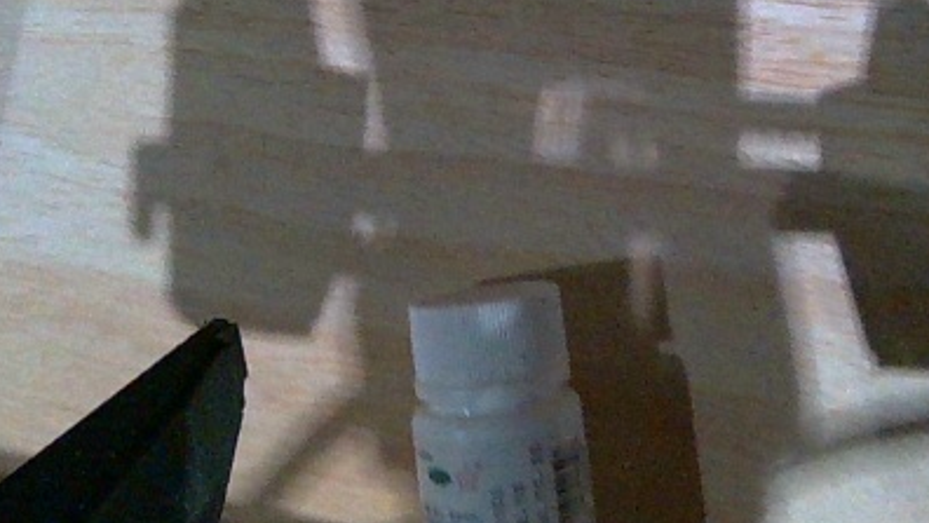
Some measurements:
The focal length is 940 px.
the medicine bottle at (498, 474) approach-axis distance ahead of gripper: 0.028 m
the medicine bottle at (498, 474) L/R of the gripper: left
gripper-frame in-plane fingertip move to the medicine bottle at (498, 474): left 0.015 m, down 0.051 m
